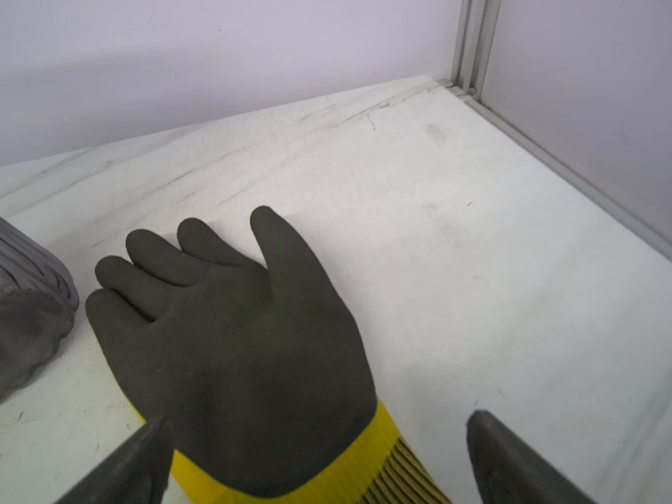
(1) Euclidean distance, fingertips → the black glove at <233, 357> in centimeters? Spell it out.
Solution: seven centimetres
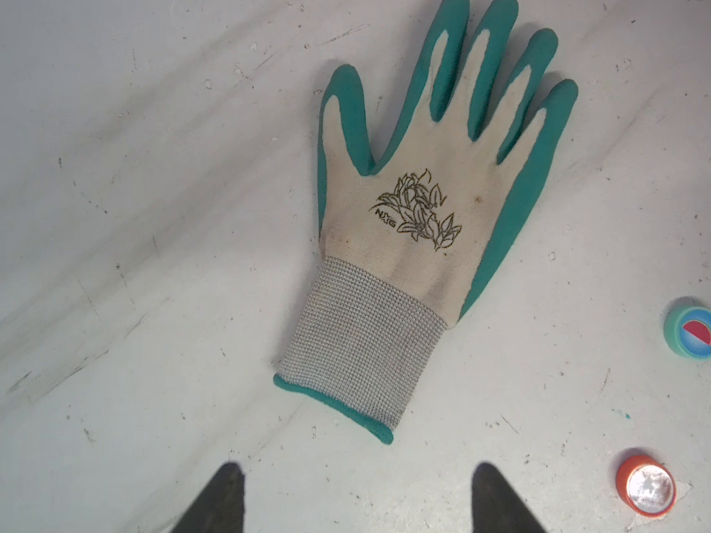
(2) Euclidean distance, fingertips → the teal-and-cream glove at <425, 207> in centimeters? Spell it out.
Solution: sixteen centimetres
